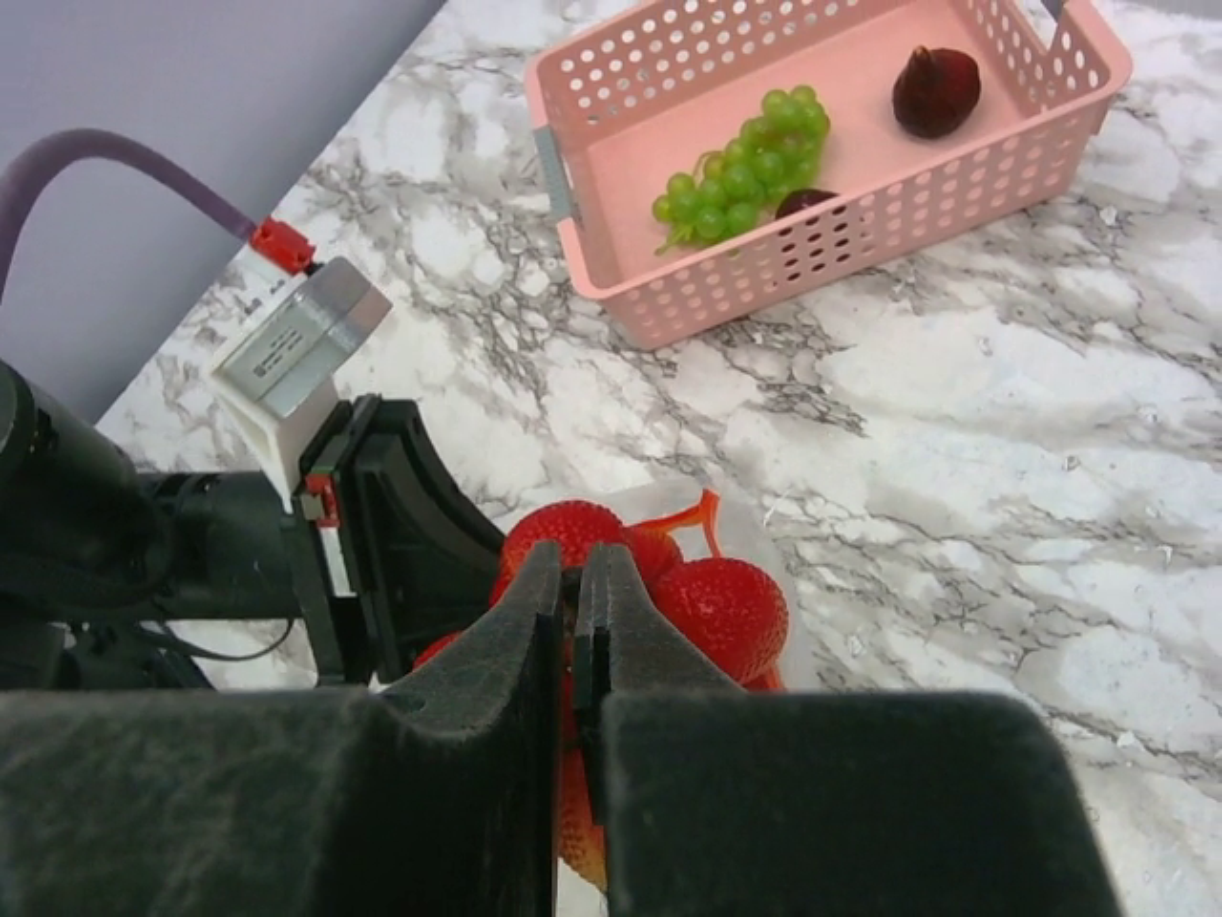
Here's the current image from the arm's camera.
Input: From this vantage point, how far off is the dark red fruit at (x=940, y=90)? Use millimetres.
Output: 443 mm
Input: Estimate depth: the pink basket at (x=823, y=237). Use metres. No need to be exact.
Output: 0.41 m
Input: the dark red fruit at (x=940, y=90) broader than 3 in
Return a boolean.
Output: false
